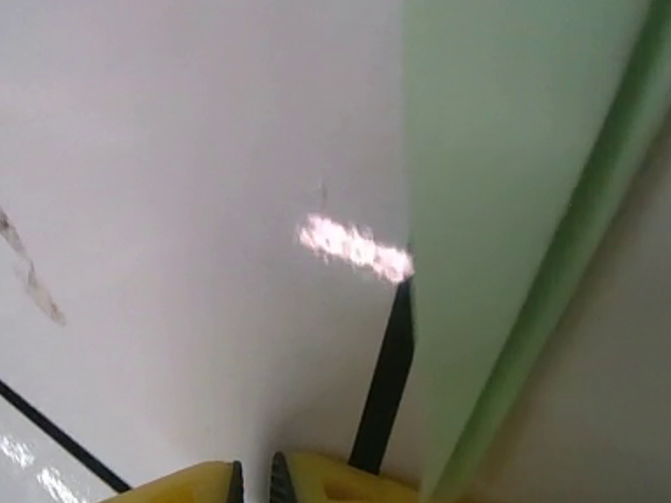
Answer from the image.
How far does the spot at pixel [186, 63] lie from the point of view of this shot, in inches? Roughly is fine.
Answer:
3in
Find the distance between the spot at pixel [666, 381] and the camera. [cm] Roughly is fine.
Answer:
6cm
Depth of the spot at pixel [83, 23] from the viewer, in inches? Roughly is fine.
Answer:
4in
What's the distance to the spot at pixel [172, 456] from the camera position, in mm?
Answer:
105mm
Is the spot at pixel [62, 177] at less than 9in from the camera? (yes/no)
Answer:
yes
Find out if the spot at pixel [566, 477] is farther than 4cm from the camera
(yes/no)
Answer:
yes
